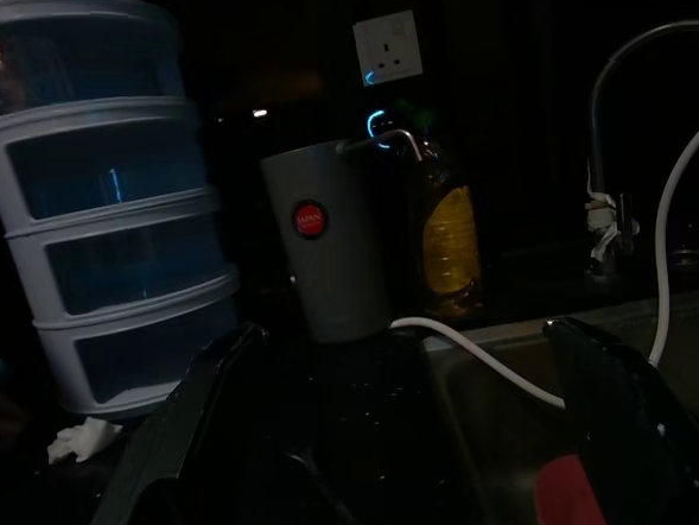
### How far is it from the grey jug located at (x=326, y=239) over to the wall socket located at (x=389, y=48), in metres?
around 0.266 metres

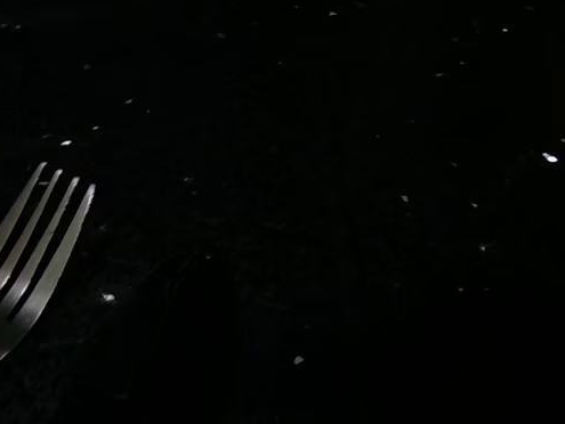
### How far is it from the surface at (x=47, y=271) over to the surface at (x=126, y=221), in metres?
around 0.025 metres

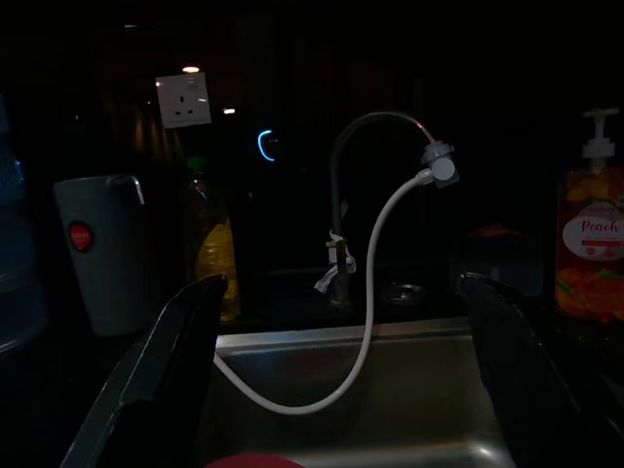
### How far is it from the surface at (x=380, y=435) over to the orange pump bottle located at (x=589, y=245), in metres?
around 0.396 metres

